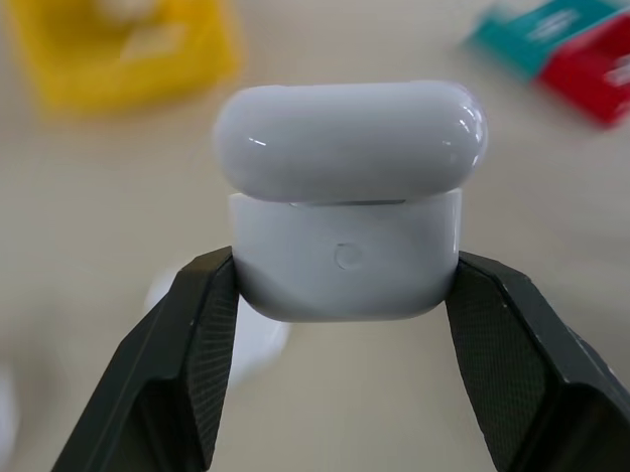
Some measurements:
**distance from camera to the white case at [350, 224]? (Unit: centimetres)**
Roughly 8.3 centimetres.

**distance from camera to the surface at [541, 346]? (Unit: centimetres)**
Roughly 6.1 centimetres.

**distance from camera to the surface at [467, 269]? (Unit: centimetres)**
Roughly 8.5 centimetres.

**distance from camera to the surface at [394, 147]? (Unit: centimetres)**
Roughly 7.2 centimetres.

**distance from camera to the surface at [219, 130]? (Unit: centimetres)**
Roughly 7.5 centimetres.

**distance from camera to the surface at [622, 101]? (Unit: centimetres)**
Roughly 31.5 centimetres.

